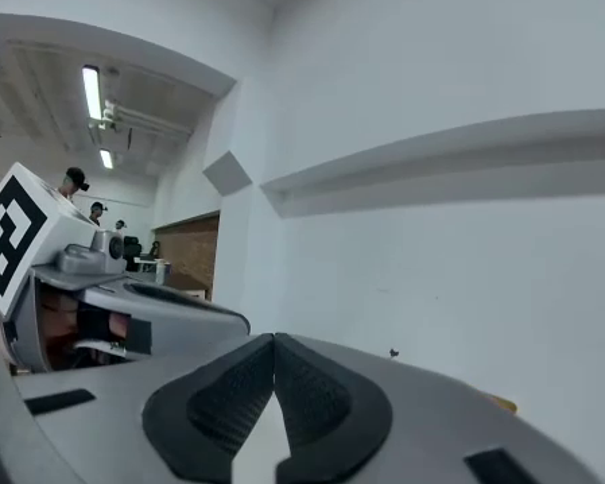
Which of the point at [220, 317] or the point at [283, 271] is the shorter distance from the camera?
Between the point at [220, 317] and the point at [283, 271], the one closer to the camera is the point at [220, 317].
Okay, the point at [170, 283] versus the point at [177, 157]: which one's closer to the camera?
Between the point at [170, 283] and the point at [177, 157], the lens is nearest to the point at [170, 283].
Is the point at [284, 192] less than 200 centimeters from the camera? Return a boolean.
true
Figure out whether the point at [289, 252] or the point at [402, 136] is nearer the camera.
Checking the point at [402, 136] against the point at [289, 252], the one with less depth is the point at [402, 136].
